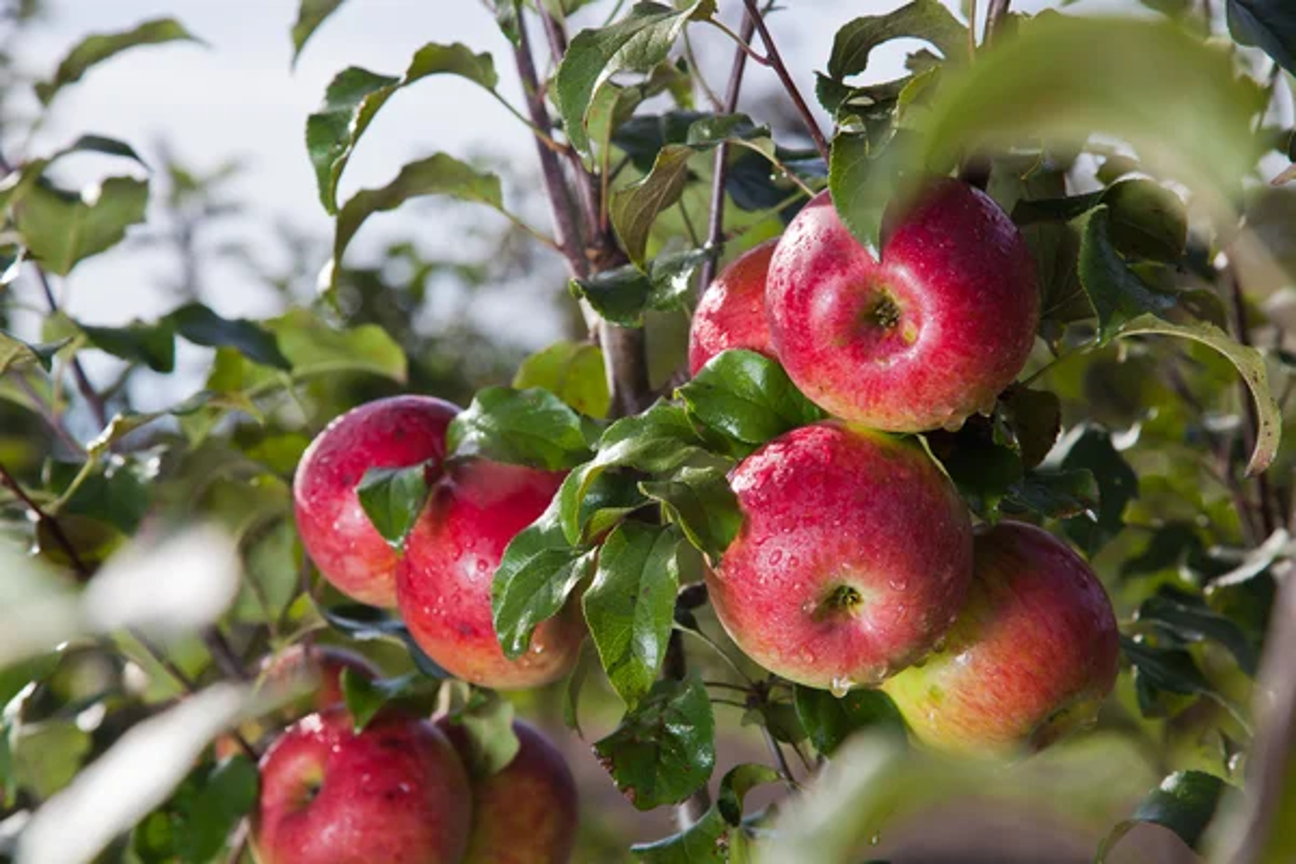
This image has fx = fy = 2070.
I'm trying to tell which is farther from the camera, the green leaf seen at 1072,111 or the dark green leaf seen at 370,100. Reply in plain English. Of the green leaf seen at 1072,111 and the dark green leaf seen at 370,100, the camera is farther from the dark green leaf.
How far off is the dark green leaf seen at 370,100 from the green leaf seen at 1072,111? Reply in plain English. The green leaf seen at 1072,111 and the dark green leaf seen at 370,100 sit about 36.9 cm from each other.
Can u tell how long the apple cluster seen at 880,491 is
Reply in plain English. The longest visible dimension of the apple cluster seen at 880,491 is 16.3 cm.
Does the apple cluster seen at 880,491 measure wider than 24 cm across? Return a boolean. False
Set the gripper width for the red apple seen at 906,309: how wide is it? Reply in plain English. To fit around the red apple seen at 906,309, the fingers should spread 7.5 cm.
